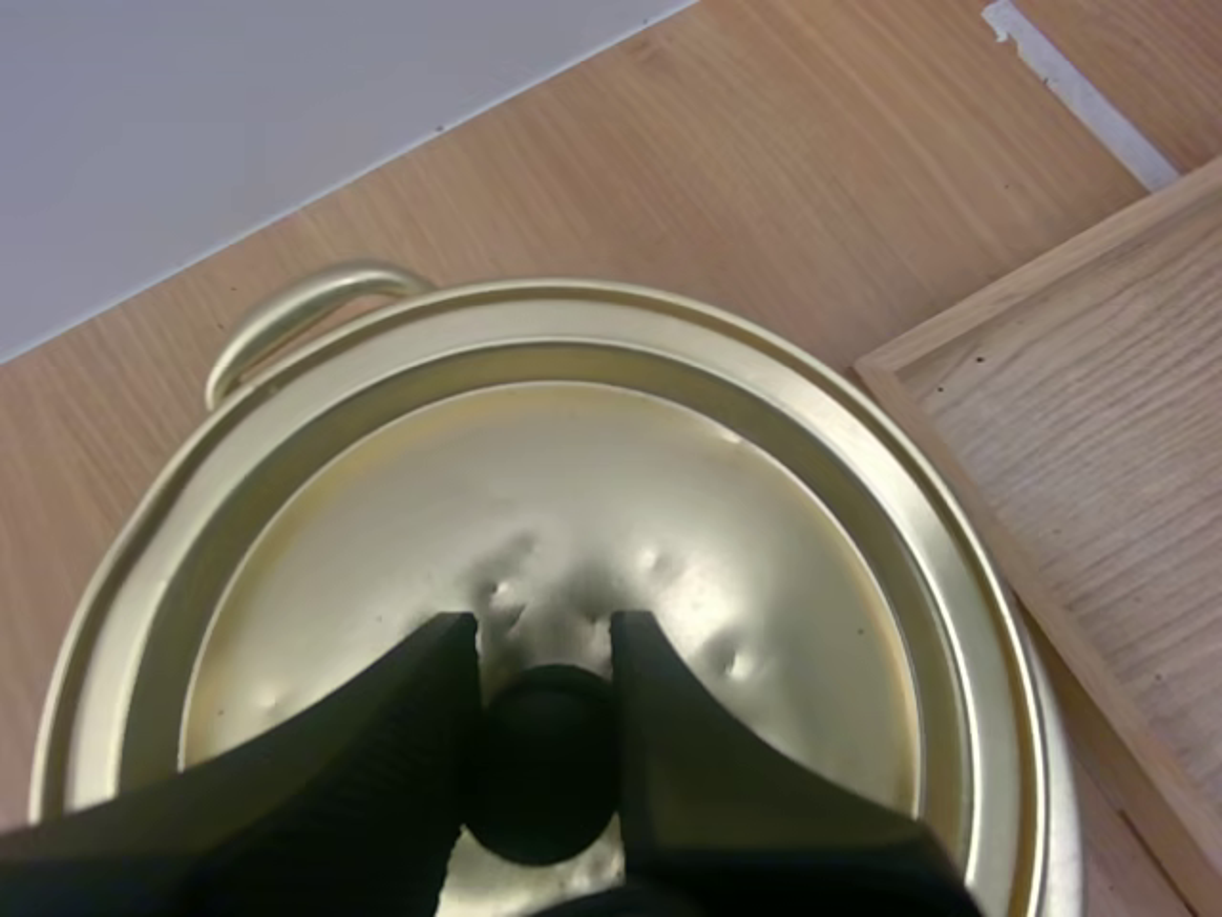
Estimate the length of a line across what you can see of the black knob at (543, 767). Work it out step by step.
Physical size ≈ 2.9 cm
Edges: (543, 665), (543, 866)
Size in pixels = 866 - 665 = 201 px
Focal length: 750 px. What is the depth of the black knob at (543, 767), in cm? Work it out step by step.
Distance from the camera = focal length · physical size / size in pixels = 750 · 2.9 / 201 = 10.8 cm
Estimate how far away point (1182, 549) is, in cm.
19.5
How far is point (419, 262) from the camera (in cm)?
24.1
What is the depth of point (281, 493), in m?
0.14
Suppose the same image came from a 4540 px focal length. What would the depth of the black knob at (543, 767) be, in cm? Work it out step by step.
Distance from the camera = focal length · physical size / size in pixels = 4540 · 2.9 / 201 = 65.5 cm
